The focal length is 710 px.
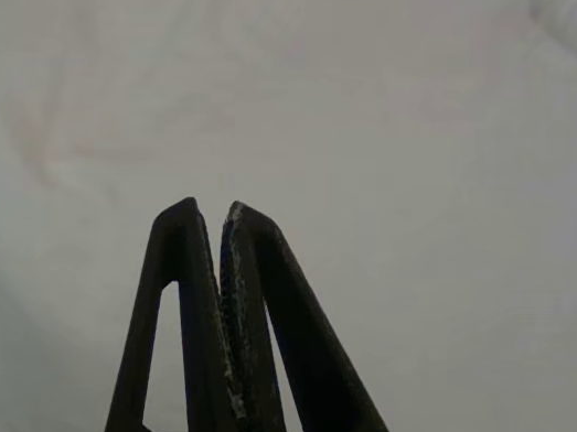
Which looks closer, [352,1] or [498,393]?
[498,393]

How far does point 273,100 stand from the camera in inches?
13.91

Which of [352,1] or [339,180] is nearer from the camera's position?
[339,180]

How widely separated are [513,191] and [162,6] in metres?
0.21

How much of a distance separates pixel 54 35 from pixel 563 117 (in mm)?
267

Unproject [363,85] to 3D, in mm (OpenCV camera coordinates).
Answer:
(36, -66, 378)

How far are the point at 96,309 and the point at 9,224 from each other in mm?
50

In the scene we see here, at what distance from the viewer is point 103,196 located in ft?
0.95

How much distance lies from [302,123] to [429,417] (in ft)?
0.47

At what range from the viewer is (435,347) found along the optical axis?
30.0 centimetres

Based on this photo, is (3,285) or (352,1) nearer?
(3,285)

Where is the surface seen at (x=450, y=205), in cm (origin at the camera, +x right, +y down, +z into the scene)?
(7.1, -0.4, 34.0)

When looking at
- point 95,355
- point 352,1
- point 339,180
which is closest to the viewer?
point 95,355

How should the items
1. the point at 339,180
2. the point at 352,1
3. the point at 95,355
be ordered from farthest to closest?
the point at 352,1 > the point at 339,180 > the point at 95,355

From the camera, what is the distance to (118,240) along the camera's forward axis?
0.28 meters

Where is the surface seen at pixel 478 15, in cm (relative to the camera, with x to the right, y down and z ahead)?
(10.9, -11.7, 45.0)

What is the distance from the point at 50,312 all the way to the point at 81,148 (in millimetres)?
78

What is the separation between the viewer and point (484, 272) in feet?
1.07

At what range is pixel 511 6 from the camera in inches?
18.48

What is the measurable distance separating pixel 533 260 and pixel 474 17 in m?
0.17

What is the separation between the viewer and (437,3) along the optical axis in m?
0.45

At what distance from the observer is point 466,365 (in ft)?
0.99

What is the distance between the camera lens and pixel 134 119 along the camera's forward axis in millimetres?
326
